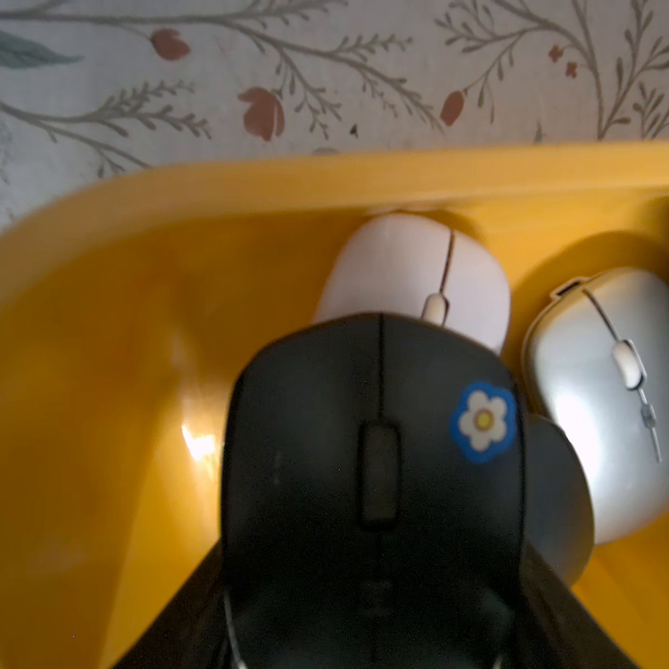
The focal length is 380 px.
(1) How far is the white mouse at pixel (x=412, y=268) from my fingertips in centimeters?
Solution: 6.7 centimetres
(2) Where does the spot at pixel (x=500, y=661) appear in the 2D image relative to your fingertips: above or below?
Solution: below
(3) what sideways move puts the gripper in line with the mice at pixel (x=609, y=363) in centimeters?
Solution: 7.3 centimetres to the right
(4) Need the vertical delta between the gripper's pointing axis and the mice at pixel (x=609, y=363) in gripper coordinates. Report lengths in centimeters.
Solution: 3.0 centimetres up
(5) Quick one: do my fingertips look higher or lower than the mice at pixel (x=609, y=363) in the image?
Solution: lower
